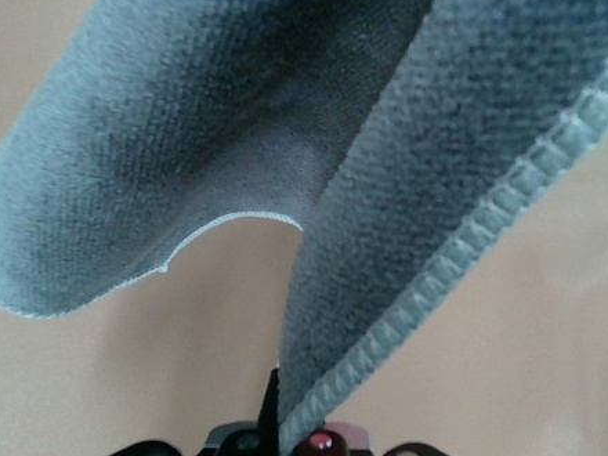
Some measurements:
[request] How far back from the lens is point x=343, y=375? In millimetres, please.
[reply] It's roughly 112 millimetres from the lens.
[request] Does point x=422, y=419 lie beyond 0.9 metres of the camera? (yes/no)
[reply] no
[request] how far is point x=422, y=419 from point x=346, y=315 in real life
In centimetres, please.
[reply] Somewhere around 44.6 centimetres.
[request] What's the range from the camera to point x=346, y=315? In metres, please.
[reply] Estimated at 0.113 metres.
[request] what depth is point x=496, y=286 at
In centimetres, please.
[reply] Estimated at 60.6 centimetres.
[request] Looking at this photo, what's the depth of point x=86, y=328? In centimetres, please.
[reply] Point x=86, y=328 sits about 43.4 centimetres away.
